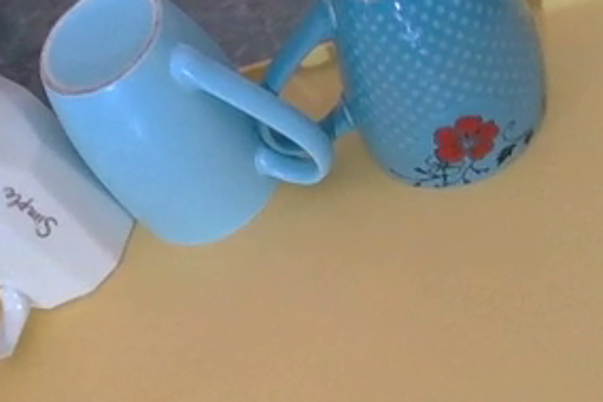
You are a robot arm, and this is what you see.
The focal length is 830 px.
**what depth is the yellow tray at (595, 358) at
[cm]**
around 30.0 centimeters

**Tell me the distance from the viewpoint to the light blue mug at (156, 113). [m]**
around 0.331 meters

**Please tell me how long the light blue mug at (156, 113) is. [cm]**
around 12.2 centimeters

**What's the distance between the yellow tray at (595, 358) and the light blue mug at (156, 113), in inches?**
around 7.5 inches

